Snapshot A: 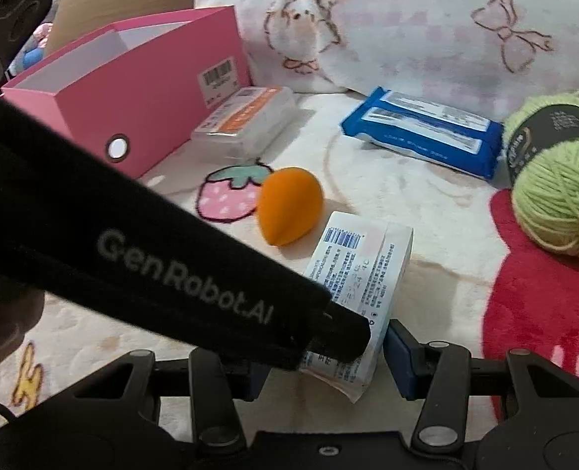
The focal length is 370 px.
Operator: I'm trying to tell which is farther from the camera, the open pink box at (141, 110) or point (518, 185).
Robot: open pink box at (141, 110)
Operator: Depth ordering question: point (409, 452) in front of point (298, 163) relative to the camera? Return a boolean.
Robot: true
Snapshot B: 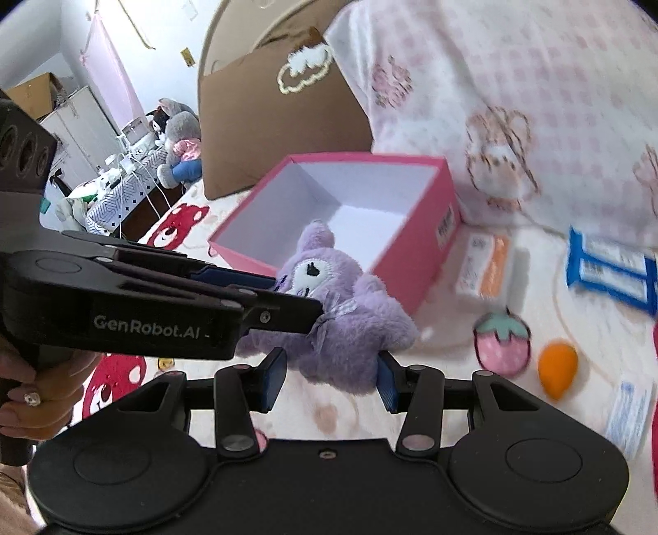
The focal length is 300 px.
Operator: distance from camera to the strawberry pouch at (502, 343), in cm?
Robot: 26.2
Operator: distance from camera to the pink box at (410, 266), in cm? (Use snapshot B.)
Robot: 29.6
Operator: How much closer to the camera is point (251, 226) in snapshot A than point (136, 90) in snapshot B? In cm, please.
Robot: 106.6
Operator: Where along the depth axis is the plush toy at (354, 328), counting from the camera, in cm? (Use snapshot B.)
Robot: 14.1
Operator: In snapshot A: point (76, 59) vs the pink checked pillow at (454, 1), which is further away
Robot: point (76, 59)
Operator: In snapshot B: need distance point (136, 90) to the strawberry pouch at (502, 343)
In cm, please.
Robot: 209.0
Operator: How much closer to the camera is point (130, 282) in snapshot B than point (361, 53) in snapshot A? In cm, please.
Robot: 23.6
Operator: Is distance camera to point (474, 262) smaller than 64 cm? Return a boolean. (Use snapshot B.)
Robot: true
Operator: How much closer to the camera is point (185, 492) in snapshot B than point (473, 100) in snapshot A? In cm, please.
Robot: 24.2
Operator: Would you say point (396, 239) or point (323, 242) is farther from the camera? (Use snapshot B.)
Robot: point (396, 239)
